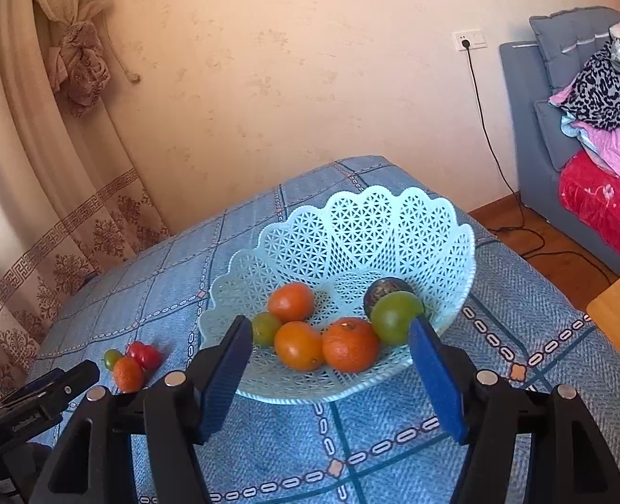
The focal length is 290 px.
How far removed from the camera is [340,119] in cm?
105.5

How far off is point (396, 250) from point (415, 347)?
0.16m

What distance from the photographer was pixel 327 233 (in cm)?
29.8

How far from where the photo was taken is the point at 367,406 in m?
0.16

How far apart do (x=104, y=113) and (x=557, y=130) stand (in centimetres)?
187.7

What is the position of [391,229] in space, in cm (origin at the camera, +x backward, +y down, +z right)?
(-26.3, -2.1, 7.5)

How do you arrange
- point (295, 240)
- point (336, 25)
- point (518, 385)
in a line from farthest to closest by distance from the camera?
1. point (336, 25)
2. point (295, 240)
3. point (518, 385)

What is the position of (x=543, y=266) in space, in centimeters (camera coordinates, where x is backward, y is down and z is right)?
(-95.4, 6.5, 99.3)

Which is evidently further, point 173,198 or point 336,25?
point 173,198

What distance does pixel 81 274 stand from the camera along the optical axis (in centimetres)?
64.6

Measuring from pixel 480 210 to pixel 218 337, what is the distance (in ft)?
4.82

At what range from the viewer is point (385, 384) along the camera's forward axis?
170mm

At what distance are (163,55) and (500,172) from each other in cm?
163.5

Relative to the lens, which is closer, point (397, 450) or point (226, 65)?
point (397, 450)

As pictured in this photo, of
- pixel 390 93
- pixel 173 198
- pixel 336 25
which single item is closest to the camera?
pixel 336 25

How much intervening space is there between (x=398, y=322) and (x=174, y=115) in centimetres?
115.7

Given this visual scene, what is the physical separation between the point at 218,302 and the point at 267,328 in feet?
0.19

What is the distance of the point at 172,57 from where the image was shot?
853 mm

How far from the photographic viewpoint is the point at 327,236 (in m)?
0.30

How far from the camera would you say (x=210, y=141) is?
3.437ft

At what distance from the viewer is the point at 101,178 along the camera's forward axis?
94.5cm

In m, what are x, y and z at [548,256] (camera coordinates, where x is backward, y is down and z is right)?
(-0.975, 0.023, 1.048)

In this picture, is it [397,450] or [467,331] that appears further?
[467,331]
